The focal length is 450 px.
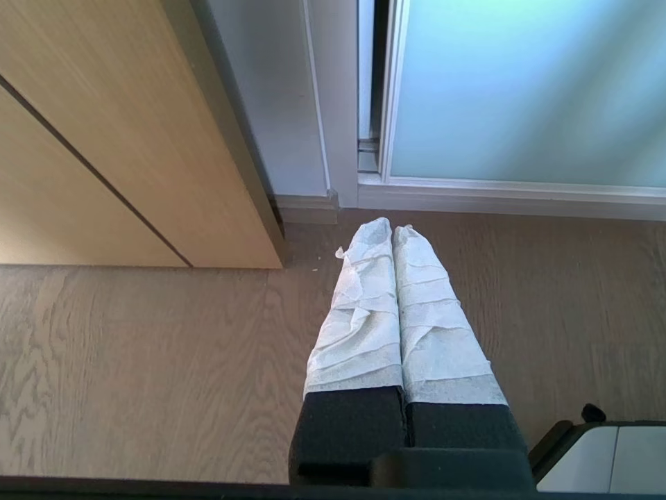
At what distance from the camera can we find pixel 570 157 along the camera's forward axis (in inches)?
26.35

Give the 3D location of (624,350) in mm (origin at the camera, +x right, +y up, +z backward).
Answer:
(475, -163, -717)

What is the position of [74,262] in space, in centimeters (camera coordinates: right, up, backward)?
(-43.7, -2.1, -77.2)

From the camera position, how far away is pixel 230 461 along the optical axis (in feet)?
2.251

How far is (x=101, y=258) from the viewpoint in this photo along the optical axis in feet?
2.469

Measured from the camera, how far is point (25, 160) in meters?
0.478

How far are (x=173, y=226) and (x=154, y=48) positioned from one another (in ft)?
1.053

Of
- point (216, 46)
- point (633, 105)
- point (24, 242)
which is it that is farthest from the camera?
point (24, 242)

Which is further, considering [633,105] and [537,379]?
[537,379]

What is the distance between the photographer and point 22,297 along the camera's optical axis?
79.4cm

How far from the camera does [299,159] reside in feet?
2.190

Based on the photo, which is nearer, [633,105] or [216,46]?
[216,46]

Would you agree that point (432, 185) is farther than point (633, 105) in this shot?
Yes

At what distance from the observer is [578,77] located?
0.526 meters

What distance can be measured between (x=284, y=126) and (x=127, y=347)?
0.456 m

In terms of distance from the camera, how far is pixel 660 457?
0.427 metres

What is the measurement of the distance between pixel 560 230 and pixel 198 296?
0.651 meters

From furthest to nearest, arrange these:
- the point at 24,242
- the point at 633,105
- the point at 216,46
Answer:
the point at 24,242 > the point at 633,105 > the point at 216,46

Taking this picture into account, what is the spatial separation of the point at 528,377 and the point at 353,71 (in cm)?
53.4

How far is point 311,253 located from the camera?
80.3 centimetres

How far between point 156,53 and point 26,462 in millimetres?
691

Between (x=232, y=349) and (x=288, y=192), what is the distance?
0.907ft

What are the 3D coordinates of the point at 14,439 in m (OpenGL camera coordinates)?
(-0.501, -0.298, -0.714)
